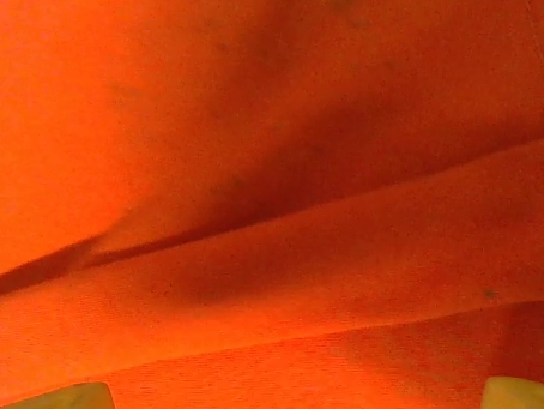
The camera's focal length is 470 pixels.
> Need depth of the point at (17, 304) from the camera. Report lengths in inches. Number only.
5.5
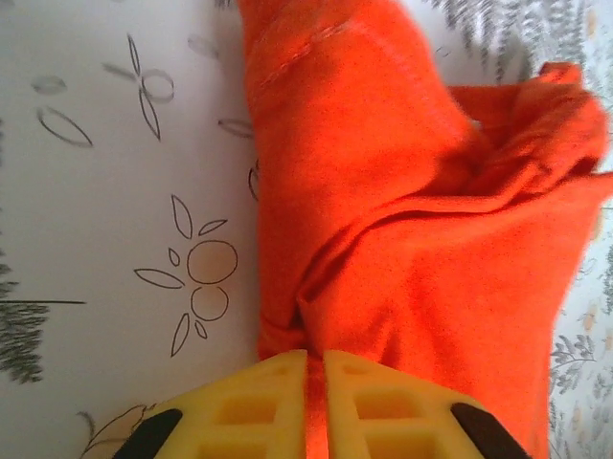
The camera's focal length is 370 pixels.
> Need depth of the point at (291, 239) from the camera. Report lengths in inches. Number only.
3.4
